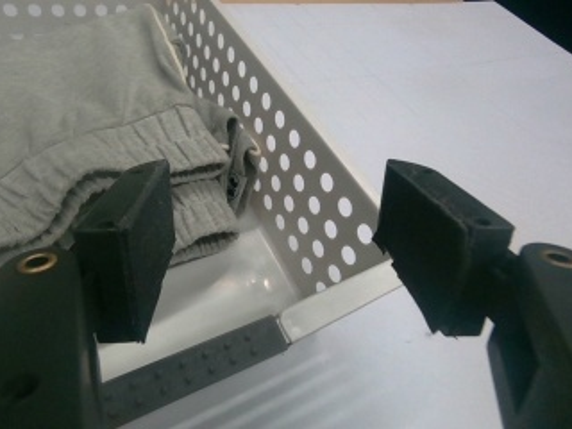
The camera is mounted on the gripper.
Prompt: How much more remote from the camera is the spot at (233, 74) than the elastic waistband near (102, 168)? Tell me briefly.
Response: Looks like 7.5 centimetres.

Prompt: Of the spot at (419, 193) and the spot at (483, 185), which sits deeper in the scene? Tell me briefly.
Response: My answer is the spot at (483, 185).

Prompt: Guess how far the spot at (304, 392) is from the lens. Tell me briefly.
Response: Somewhere near 18.7 centimetres.

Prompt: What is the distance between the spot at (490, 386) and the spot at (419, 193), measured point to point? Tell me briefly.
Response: roughly 17.6 centimetres

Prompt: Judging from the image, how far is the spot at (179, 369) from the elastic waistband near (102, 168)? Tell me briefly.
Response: 9.2 centimetres or so.

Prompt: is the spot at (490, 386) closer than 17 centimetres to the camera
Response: nope

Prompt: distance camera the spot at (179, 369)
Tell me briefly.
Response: 9.7 centimetres from the camera.

